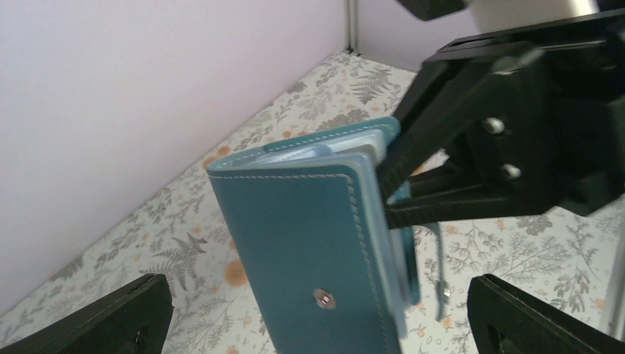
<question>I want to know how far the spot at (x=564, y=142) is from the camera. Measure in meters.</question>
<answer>0.116 m</answer>
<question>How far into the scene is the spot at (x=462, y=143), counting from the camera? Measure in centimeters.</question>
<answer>14.5 cm</answer>
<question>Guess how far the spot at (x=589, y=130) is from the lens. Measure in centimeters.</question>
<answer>10.5 cm</answer>
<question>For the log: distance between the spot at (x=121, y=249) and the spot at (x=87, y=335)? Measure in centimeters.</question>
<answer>58.6 cm</answer>
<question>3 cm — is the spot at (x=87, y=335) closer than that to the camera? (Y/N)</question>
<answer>N</answer>
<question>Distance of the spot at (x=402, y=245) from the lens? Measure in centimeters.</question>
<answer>14.8 cm</answer>
